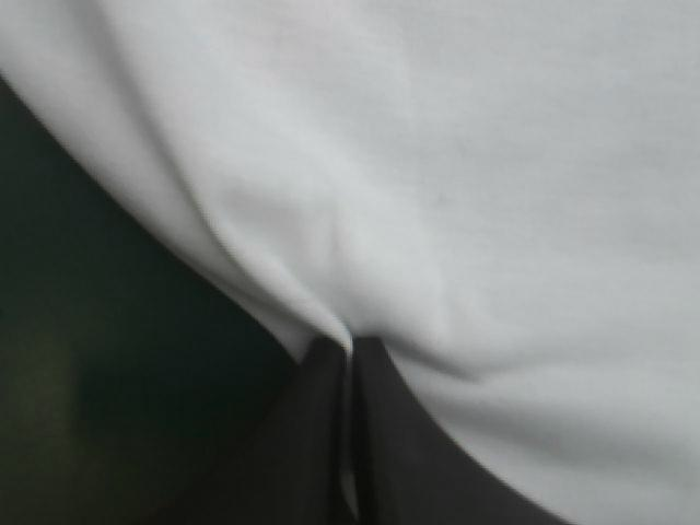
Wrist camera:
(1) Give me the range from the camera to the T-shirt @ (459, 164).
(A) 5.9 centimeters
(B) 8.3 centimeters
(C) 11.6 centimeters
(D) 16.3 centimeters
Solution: C
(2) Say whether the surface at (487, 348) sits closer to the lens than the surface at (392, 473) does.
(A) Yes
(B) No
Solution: B
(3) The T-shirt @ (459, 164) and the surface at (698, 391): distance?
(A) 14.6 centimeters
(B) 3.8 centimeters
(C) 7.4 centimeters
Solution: C
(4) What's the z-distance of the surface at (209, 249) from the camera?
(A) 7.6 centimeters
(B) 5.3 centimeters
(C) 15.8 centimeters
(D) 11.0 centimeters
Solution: D
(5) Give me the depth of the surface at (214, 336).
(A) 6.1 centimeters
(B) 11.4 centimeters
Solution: B
